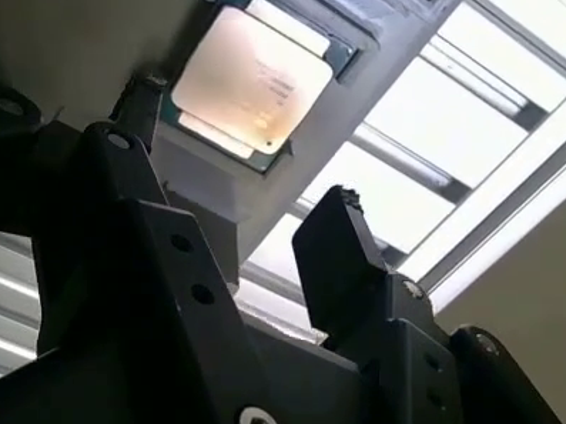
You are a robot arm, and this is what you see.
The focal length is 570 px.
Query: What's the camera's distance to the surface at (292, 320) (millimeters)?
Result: 271 mm
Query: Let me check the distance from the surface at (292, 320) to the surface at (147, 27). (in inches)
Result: 6.0 in
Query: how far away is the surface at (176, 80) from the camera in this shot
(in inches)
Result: 6.9 in
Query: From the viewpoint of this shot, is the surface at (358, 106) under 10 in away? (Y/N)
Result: Y
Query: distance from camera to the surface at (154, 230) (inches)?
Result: 3.3 in
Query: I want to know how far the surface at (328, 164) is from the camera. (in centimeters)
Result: 22.4 cm
